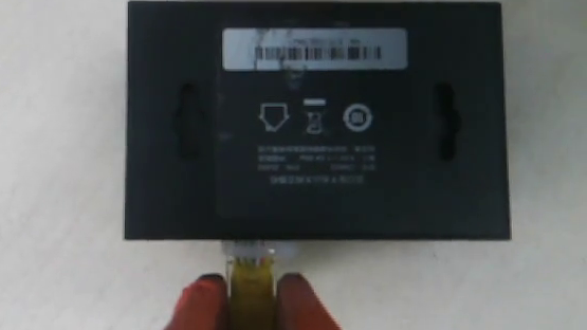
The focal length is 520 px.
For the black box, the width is 50 millimetres.
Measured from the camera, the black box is 110 millimetres away.
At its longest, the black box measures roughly 82 millimetres.
